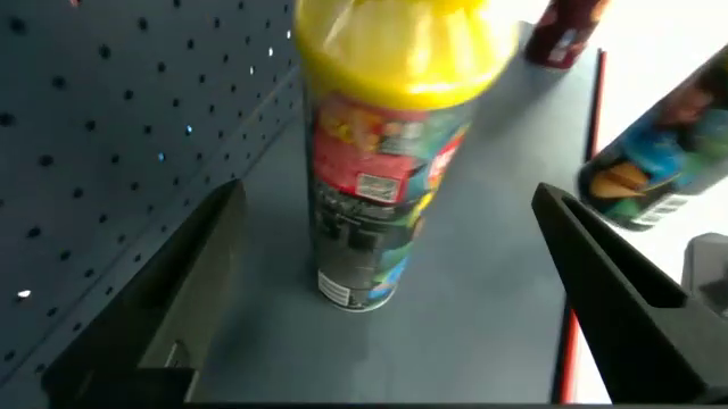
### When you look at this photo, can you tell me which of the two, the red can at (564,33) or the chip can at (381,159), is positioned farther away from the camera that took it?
The red can.

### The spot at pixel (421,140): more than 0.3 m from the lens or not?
Nope.

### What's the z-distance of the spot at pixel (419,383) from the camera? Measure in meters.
0.253 m.

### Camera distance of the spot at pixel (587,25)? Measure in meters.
0.396 m.

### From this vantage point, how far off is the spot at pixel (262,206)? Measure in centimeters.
32.3 cm.

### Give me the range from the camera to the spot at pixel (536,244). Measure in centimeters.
31.7 cm.

